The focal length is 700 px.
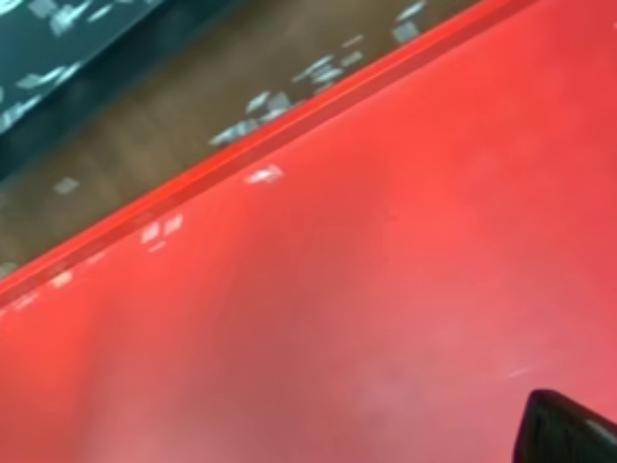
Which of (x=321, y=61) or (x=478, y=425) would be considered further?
(x=478, y=425)

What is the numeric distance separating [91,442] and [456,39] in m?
0.23

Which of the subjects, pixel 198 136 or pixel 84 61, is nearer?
pixel 84 61

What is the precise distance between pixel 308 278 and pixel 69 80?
124mm

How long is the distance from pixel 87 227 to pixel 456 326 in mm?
161

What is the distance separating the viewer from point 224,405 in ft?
1.03

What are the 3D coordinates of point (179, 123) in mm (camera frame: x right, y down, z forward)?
(-49, -41, 259)

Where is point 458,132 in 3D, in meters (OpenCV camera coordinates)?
(0.056, -0.038, 0.277)

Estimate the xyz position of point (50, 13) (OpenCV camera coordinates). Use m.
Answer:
(-0.091, -0.077, 0.231)

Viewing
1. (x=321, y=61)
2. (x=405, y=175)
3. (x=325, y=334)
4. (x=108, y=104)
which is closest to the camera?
(x=108, y=104)

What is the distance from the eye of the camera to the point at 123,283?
0.920 ft

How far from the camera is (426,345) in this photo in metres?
0.32

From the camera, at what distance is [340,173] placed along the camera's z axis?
27.6 cm

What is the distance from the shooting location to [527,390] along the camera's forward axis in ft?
1.10

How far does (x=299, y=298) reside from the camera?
297 mm

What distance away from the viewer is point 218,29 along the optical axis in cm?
24.6

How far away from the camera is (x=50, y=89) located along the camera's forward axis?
0.796 feet

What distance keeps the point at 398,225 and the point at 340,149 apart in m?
0.04

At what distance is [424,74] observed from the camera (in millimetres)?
265

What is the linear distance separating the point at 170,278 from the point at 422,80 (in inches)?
4.90

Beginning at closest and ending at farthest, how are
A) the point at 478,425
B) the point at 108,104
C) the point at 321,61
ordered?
the point at 108,104 < the point at 321,61 < the point at 478,425

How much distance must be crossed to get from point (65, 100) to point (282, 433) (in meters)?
0.18

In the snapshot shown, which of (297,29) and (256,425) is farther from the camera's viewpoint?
(256,425)
